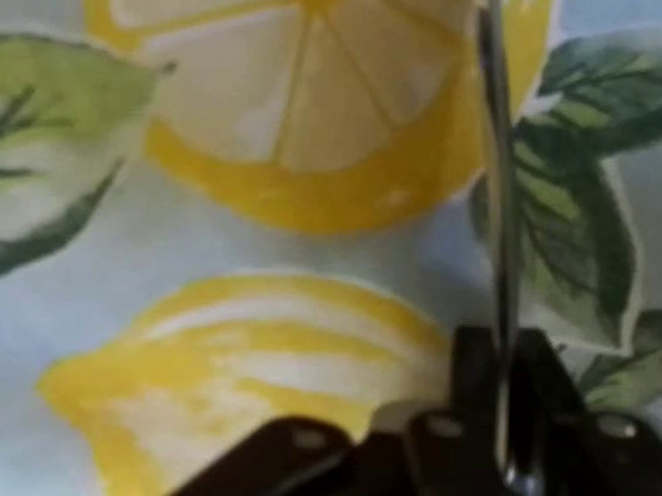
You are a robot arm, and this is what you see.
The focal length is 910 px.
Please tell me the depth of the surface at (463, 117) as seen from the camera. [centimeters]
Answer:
15.9 centimeters
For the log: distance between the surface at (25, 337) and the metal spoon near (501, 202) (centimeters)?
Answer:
8.5 centimeters
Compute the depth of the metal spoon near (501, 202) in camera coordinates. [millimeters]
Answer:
164 millimeters
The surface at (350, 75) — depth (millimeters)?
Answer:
152 millimeters
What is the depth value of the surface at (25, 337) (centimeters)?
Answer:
15.0 centimeters
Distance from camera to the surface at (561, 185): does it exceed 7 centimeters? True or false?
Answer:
true
